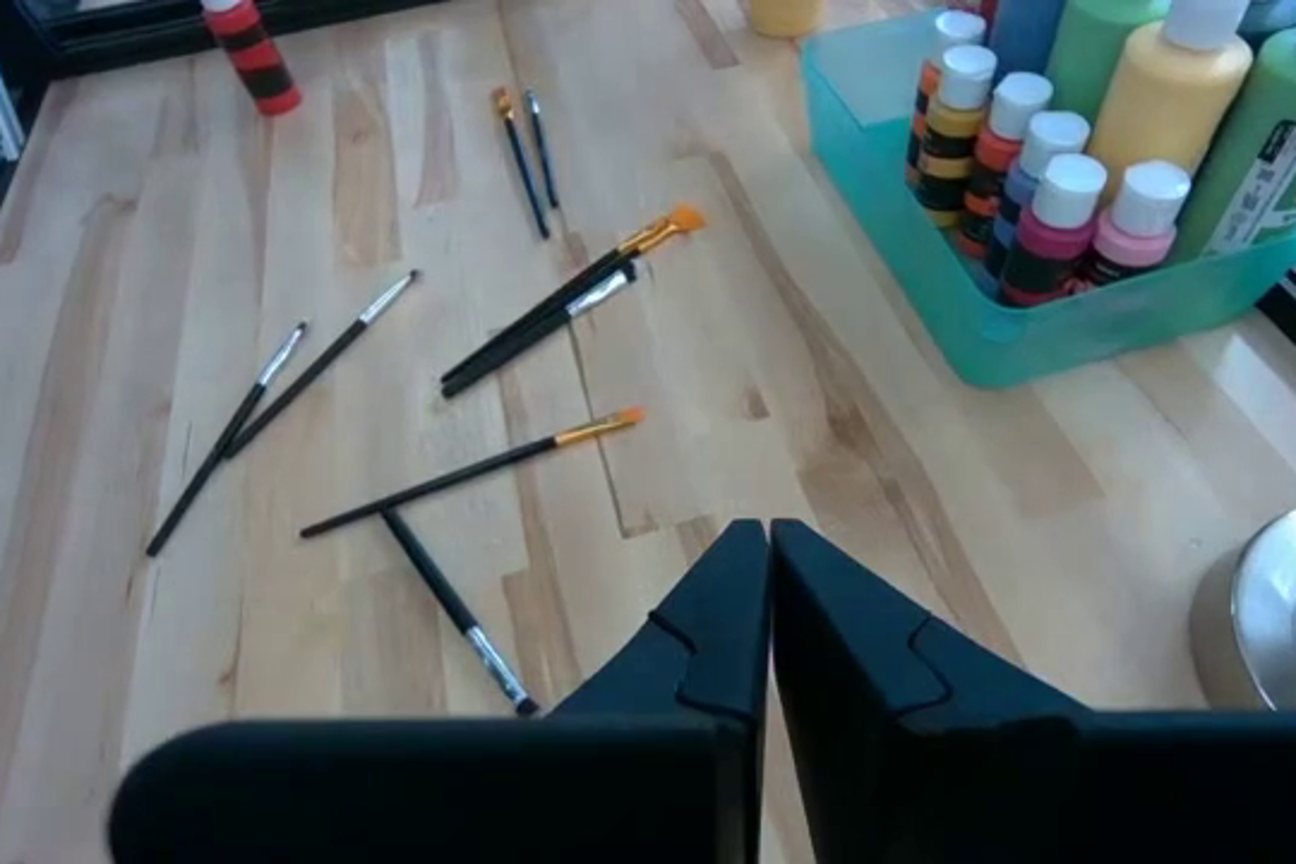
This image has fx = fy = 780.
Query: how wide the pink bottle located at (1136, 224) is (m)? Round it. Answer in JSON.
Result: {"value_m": 0.03}
